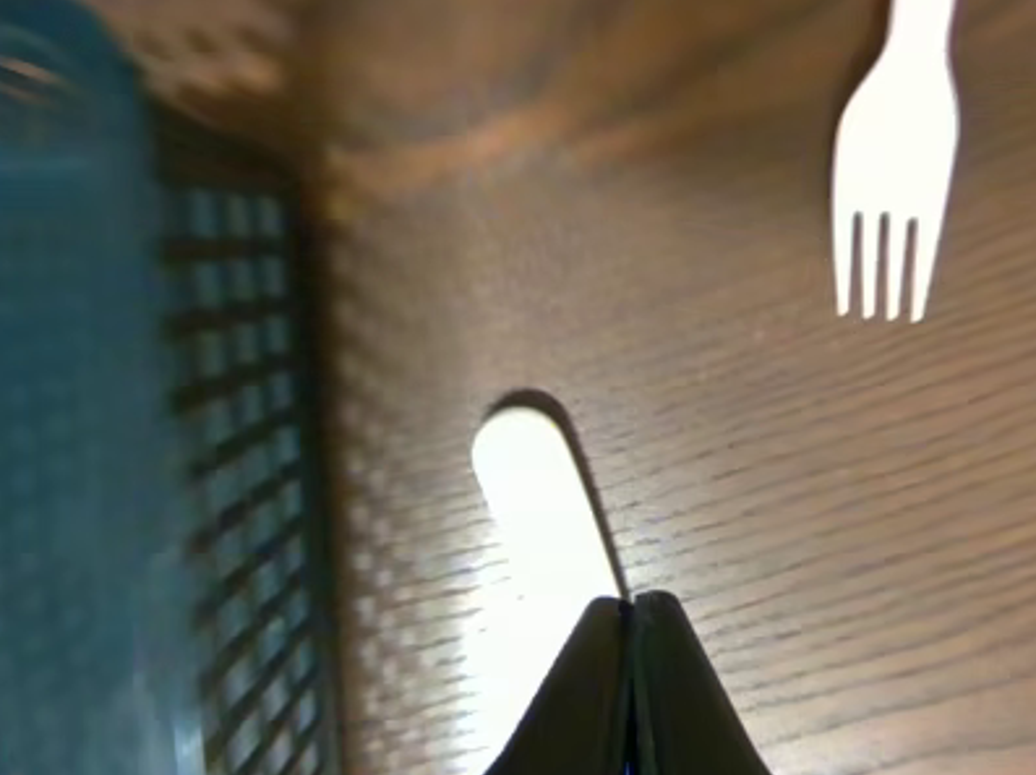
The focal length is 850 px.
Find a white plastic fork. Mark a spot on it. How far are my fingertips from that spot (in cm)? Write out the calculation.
Where the fingertips would meet: pixel (624, 662), depth ≈ 9.5 cm
White plastic fork: pixel (898, 129), depth ≈ 18.7 cm
Ahead = object depth - fingertip depth = 18.7 - 9.5 = 9.2 cm
Right of the fingertips ≈ 6.0 cm
Down from the fingertips ≈ -8.4 cm
Straight-line distance = √(ahead² + right² + down²) = √(9.2² + 6.0² + (-8.4)²) = 13.8 cm
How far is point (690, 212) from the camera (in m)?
0.19
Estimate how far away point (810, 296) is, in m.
0.20
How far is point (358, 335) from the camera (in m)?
0.20
